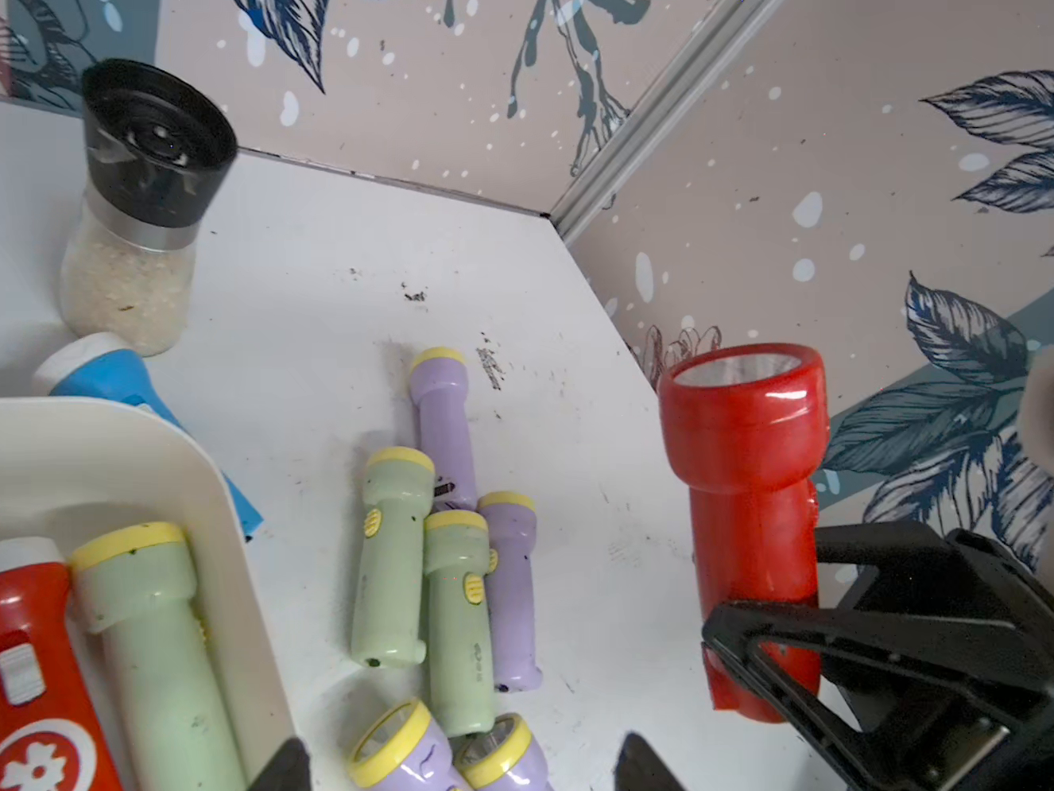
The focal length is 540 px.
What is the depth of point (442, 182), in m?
0.654
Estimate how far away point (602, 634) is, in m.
0.428
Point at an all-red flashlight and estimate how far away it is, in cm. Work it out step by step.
Location: (742, 398)
Endpoints: (736, 347), (767, 600)
Apparent span = sqrt((767 - 736)**2 + (600 - 347)**2) = 255 px
Physical span ~ 7.5 cm
Depth = focal length * physical span / apparent span = 540 * 7.5 / 255 = 15.9 cm
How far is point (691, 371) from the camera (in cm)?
16.7
